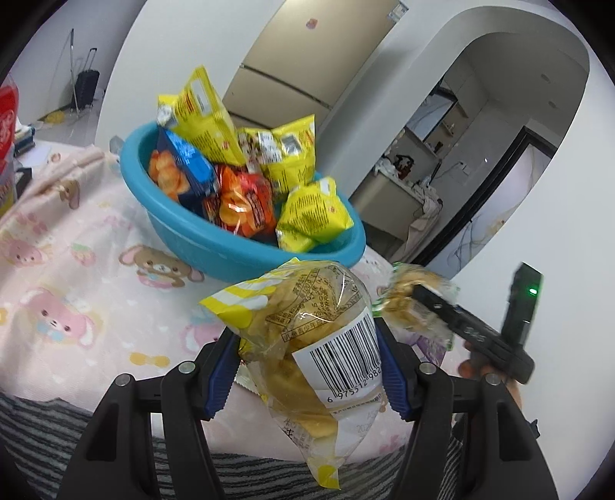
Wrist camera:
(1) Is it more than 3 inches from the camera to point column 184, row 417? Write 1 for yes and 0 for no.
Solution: 0
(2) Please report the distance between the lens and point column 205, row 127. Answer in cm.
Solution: 23.7 centimetres.
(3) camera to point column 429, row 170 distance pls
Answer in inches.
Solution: 80.7 inches.
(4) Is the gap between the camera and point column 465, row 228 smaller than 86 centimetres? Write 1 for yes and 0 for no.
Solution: 0
